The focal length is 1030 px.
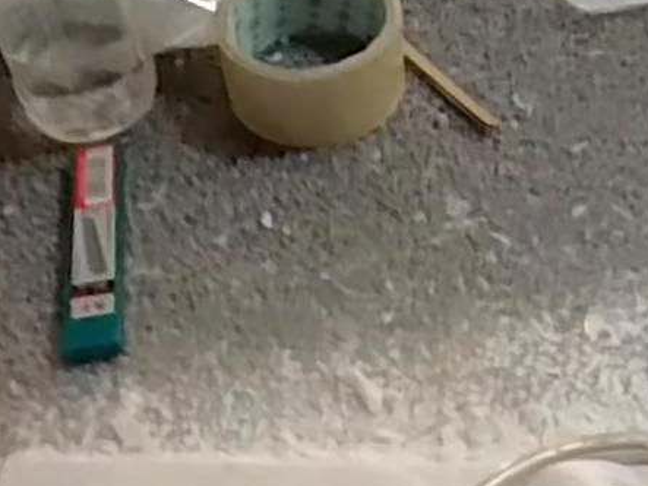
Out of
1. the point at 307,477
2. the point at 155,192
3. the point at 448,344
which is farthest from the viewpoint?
the point at 155,192

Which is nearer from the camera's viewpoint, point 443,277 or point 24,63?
point 443,277

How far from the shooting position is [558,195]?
46.9cm

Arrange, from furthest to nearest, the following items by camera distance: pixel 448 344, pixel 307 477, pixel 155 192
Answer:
pixel 155 192 > pixel 448 344 > pixel 307 477

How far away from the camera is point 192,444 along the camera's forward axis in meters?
0.407

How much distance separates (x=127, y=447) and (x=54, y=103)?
0.625 feet

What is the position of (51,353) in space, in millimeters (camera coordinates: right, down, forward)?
(-113, 46, 440)

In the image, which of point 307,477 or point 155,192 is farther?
point 155,192

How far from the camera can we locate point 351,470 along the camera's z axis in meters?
0.384

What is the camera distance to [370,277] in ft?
1.479

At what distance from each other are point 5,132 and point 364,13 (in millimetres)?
192

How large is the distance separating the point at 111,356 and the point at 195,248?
0.209ft

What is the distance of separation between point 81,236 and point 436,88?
0.188 metres

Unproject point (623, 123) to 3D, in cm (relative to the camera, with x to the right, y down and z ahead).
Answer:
(14.6, -5.8, 49.3)

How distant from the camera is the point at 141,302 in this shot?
1.490 ft

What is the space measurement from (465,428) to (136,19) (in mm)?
254

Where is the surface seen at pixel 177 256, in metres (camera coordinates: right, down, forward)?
(-0.065, 0.006, 0.468)

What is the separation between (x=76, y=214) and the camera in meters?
0.473

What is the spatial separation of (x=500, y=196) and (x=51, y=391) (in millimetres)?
213

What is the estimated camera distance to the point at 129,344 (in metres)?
0.440

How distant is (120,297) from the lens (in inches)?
17.73

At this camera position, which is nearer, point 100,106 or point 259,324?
point 259,324

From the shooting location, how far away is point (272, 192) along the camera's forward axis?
0.488 metres
